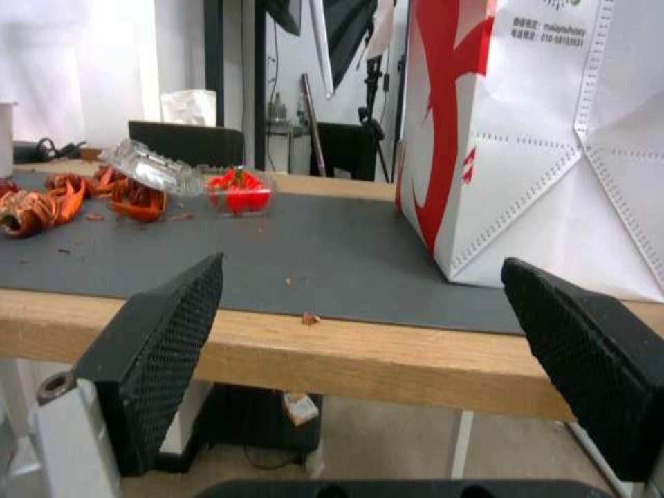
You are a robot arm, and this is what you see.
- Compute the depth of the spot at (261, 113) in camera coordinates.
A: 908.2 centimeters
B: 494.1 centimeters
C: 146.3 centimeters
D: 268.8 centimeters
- C
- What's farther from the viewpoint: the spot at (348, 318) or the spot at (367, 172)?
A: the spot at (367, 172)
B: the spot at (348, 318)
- A
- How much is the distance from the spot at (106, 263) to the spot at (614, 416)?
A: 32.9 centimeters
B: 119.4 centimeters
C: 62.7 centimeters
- A
